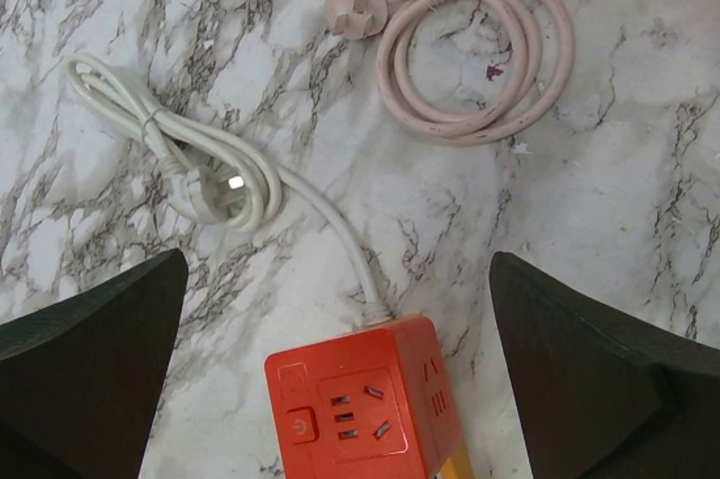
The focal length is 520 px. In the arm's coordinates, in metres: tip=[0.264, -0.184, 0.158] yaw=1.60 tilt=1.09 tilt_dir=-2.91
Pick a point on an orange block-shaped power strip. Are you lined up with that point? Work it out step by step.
Orange block-shaped power strip: at (363, 402)
Spot straight below the gripper: (443, 275)
Gap right in the image ≈ -0.013 m
Gap up in the image ≈ -0.050 m
Image right, in the arm's axes = (cos(yaw), sin(yaw)) = (cos(1.60), sin(1.60)) = (-0.029, 1.000)
Image up, in the arm's axes = (-sin(yaw), cos(yaw)) = (-1.000, -0.029)
Move = gap right × image right + gap up × image up = -0.013 × (-0.029, 1.000) + (-0.050) × (-1.000, -0.029) = (0.050, -0.012) m
Goal = tip + move = (0.264, -0.184) + (0.050, -0.012) = (0.314, -0.196) m
Distance to move = √(0.050² + (-0.012)²) = 0.051 m
Lined up (within 0.02 m)? 0.051 ≥ 0.02, so no
